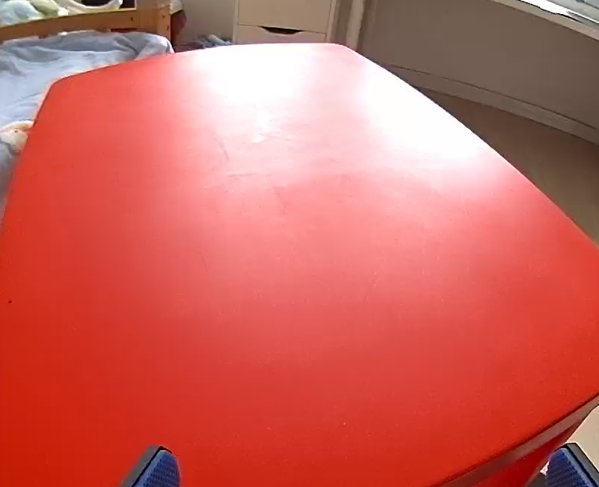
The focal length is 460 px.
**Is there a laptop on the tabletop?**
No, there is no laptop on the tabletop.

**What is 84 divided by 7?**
84 divided by 7 is 12.

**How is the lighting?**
Bright, with strong glare on the tabletop

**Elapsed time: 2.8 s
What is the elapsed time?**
The elapsed time is 2.8 s.

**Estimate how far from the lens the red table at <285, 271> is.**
32.3 centimeters

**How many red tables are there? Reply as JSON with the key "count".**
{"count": 1}

